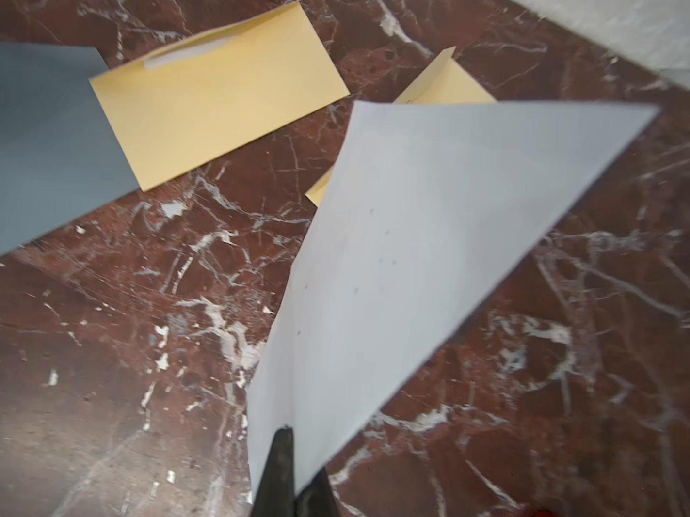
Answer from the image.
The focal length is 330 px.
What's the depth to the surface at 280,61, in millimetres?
321 millimetres
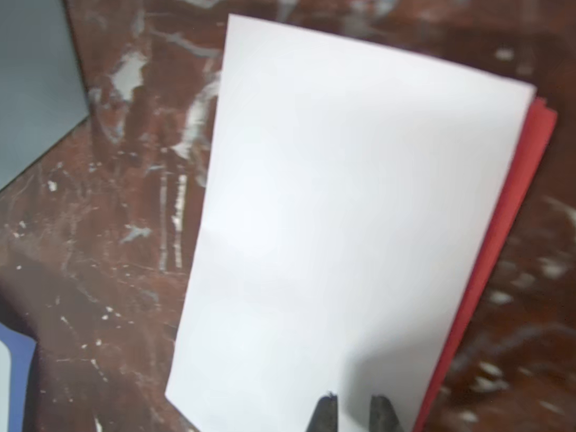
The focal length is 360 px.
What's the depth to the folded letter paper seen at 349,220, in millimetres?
91 millimetres
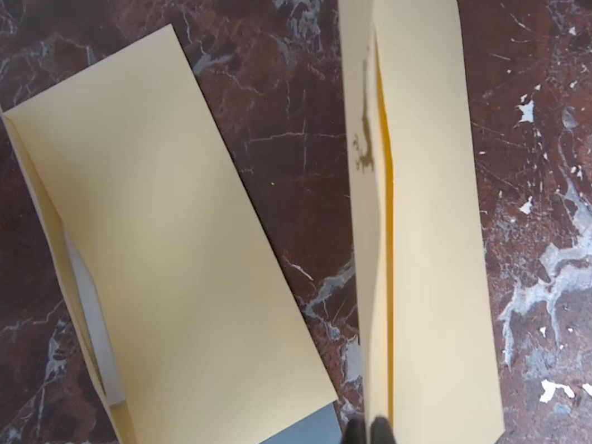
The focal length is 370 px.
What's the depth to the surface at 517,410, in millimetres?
172 millimetres
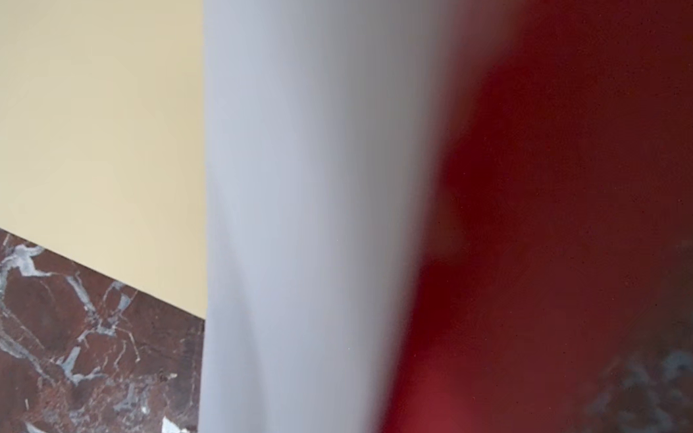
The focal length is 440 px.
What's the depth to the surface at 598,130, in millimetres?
111 millimetres
